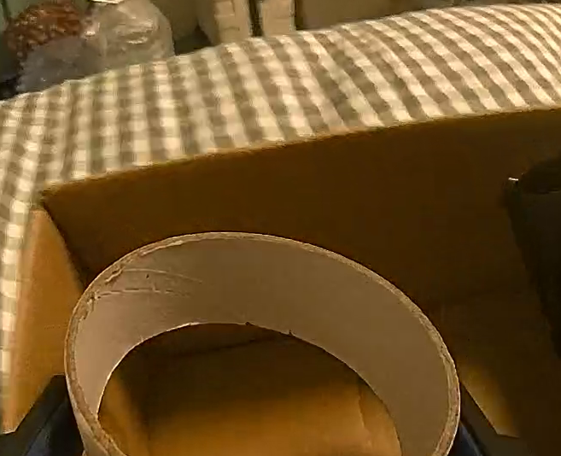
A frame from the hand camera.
Question: Next, the distance between pixel 31,339 and the cardboard box at pixel 241,192.
A) 127 mm
B) 230 mm
C) 70 mm
D) 415 mm
Answer: C

Question: What depth does the camera see the cardboard box at pixel 241,192 at?
A) 674 mm
B) 318 mm
C) 1430 mm
D) 150 mm
Answer: D

Question: Quick sanity check: pixel 31,339 more than 190 mm out from the camera?
A) Yes
B) No
Answer: B

Question: What is the depth value of pixel 194,2?
A) 1114 mm
B) 1809 mm
Answer: B

Question: What depth would a depth sensor at the camera report for pixel 353,114?
A) 286 mm
B) 200 mm
Answer: A

Question: Find the distance between pixel 201,119 and the camera.
A) 137 mm
B) 301 mm
Answer: B

Question: Can you tell how far pixel 515,47 is from the camera?
A) 317 mm
B) 91 mm
C) 170 mm
Answer: A

Question: Estimate how far from the lens pixel 31,128 is.
A) 214 mm
B) 451 mm
C) 311 mm
Answer: C

